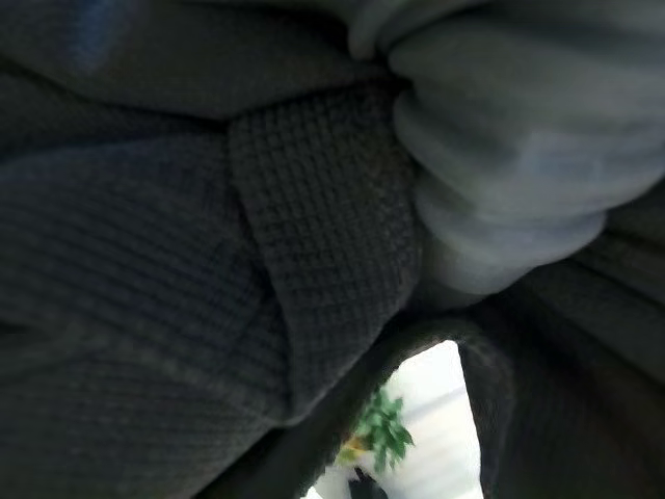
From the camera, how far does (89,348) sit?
50 mm

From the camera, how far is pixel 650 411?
0.212 ft

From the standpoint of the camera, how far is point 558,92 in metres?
0.04

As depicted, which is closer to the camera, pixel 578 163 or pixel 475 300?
pixel 578 163

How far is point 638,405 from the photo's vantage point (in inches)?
2.54

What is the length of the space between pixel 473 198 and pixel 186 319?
0.175 feet

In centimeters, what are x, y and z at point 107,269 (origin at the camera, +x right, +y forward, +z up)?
(-3.8, 5.2, 0.0)

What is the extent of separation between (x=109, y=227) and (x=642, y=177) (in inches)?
3.44

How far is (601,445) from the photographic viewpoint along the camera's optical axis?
69 mm

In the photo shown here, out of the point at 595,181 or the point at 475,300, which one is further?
the point at 475,300

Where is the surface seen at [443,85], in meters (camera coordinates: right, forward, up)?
(0.016, 0.052, 0.030)

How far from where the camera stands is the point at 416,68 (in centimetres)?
5.4

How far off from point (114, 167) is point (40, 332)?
2.9 centimetres

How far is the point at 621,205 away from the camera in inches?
2.40

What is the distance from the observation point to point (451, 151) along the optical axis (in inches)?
2.16

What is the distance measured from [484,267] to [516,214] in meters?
0.01

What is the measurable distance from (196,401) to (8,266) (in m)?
0.04

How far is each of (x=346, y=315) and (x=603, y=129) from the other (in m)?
0.05

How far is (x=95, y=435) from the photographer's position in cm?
5.2

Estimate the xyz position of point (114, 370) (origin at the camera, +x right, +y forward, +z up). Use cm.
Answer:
(-3.7, 5.2, -1.7)
